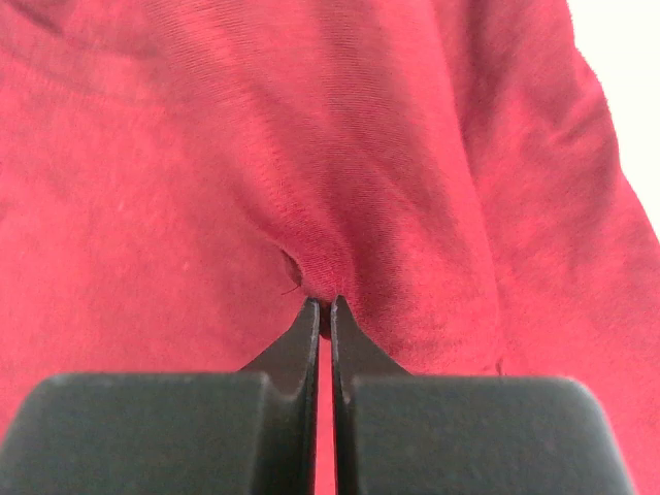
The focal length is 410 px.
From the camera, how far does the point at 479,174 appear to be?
18.1cm

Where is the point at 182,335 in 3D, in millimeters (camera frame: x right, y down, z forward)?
(-77, 44, 211)

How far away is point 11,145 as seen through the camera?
19.8 centimetres

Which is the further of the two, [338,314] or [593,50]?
[593,50]

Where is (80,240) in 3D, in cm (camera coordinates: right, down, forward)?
(-12.7, -0.6, 20.5)

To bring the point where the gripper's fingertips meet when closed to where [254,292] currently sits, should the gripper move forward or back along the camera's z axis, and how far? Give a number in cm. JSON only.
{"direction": "forward", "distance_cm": 5.1}

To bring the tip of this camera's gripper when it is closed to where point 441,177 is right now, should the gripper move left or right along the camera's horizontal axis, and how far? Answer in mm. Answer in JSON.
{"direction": "right", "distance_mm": 47}

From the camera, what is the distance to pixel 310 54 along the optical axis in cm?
15.6

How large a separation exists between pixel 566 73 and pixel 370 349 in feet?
0.489

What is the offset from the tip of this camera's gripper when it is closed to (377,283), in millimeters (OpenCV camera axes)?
(21, -6, 22)

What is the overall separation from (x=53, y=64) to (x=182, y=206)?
89 millimetres

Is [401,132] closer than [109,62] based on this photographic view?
Yes

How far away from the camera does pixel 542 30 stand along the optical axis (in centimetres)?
16.1

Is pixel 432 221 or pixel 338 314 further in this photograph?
pixel 432 221

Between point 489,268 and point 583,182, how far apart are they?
0.185 feet

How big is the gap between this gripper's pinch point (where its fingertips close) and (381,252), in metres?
0.035

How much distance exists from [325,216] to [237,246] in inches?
2.15

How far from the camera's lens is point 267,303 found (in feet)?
0.659

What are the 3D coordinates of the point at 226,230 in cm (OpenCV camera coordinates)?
(-5.0, -1.0, 19.5)

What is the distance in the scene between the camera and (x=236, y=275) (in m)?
0.200

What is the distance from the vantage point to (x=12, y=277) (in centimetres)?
21.2

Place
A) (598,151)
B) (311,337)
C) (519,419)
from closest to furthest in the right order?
(519,419) → (311,337) → (598,151)

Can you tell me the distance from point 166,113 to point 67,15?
6.2 cm

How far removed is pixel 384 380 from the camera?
0.111 feet

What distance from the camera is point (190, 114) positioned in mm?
179

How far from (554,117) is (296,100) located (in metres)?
0.110

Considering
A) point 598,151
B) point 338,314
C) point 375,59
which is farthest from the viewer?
point 598,151
